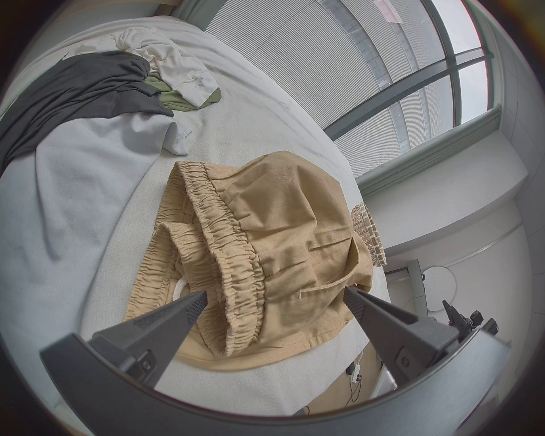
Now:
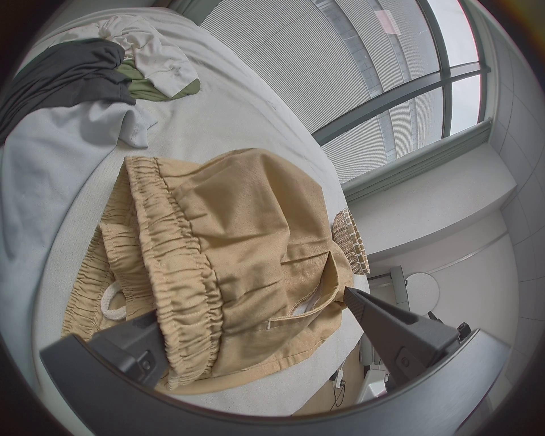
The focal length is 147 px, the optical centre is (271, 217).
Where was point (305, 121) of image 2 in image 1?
[316, 118]
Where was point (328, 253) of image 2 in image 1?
[351, 238]
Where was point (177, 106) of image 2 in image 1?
[205, 115]
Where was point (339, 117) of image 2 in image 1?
[350, 111]
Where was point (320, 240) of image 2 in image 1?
[343, 228]
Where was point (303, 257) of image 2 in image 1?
[330, 243]
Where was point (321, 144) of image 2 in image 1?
[334, 139]
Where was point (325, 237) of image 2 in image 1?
[347, 225]
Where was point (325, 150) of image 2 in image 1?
[338, 145]
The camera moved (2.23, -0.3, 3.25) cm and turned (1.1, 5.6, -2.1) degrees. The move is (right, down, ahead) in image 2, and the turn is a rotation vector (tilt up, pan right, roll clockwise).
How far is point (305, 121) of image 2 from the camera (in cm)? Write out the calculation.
Same point in image 1: (316, 118)
Lens distortion: too large to triangulate
Depth ≈ 118.5 cm
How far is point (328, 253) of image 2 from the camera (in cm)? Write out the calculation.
Same point in image 1: (351, 238)
Lens distortion: too large to triangulate
Depth ≈ 15.5 cm
